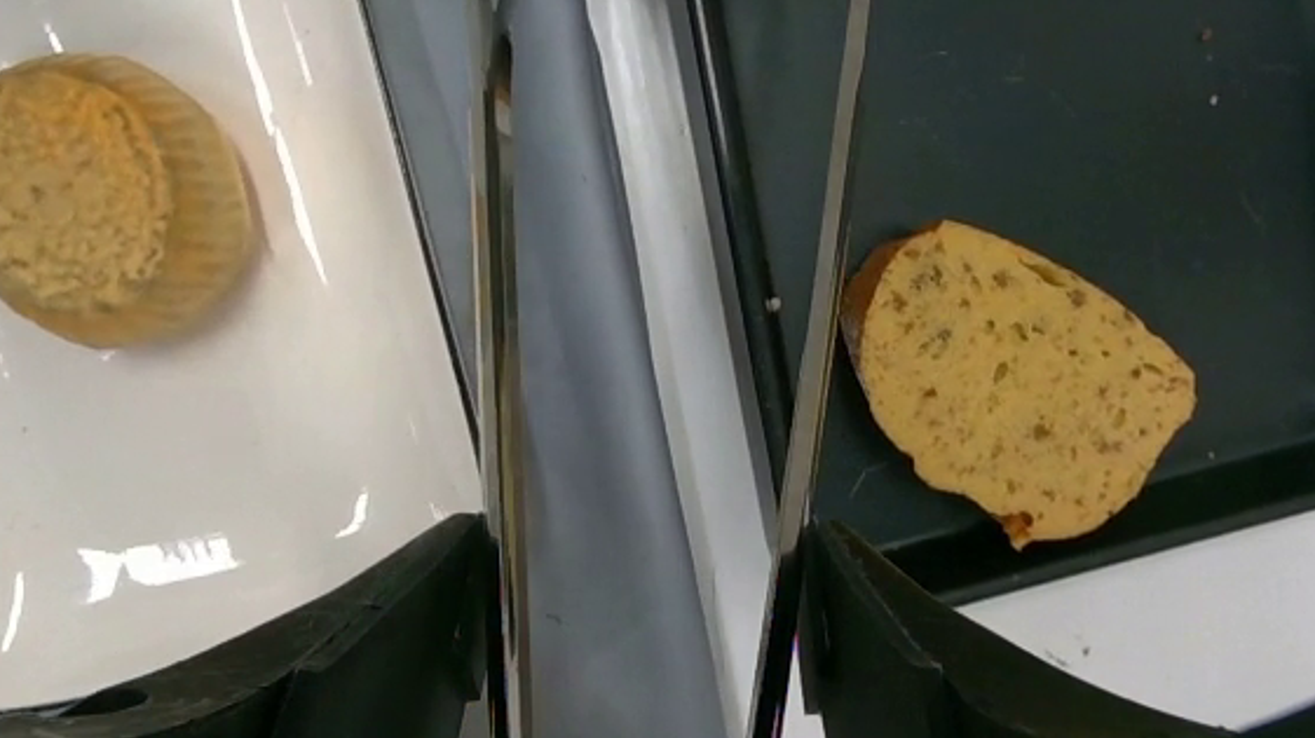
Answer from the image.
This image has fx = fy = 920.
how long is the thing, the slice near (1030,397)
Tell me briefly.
114 millimeters, roughly.

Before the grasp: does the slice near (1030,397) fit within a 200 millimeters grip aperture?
Yep

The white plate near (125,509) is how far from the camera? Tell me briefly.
Looks like 243 millimeters.

